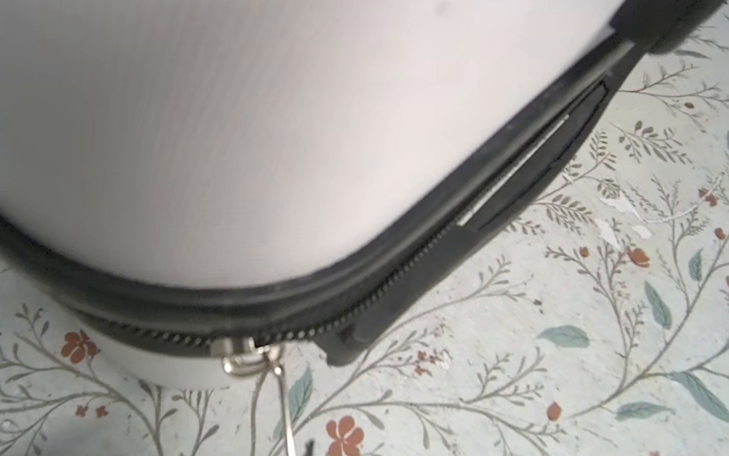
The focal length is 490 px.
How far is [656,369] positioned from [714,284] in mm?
72

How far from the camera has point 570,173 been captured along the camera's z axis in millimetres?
301

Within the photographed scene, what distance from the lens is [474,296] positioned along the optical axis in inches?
9.33

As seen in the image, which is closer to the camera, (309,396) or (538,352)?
(309,396)

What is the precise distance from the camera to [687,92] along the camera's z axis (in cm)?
38.2

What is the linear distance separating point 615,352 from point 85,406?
0.750ft

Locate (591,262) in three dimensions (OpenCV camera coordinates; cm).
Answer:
(11.4, 1.6, 27.1)

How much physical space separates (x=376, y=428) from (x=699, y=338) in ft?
0.578

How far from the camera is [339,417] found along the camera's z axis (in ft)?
0.619

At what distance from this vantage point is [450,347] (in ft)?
0.721

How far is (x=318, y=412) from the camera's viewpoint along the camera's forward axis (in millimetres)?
187

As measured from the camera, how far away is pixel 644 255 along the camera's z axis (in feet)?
0.934

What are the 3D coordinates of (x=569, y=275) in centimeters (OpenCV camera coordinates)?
(9.9, 2.2, 26.1)

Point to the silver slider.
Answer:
(239, 360)

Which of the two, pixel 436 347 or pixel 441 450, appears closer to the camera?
pixel 441 450

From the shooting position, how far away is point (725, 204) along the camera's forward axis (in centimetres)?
32.8

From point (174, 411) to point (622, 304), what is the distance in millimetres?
216

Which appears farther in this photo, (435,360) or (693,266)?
(693,266)
